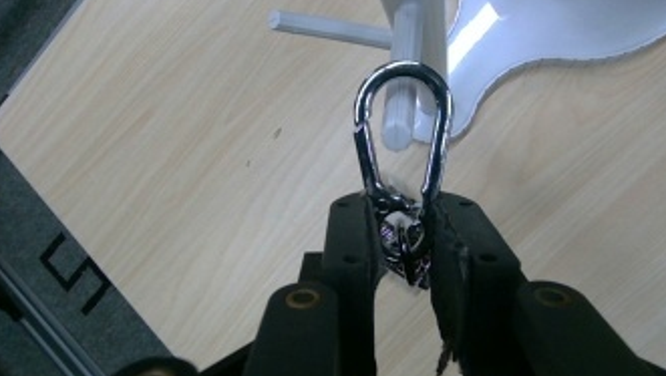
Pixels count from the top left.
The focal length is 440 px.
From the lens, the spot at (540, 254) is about 11 in away.
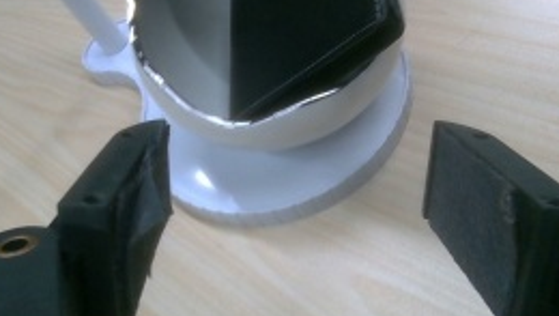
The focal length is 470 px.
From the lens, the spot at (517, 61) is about 10 in away.
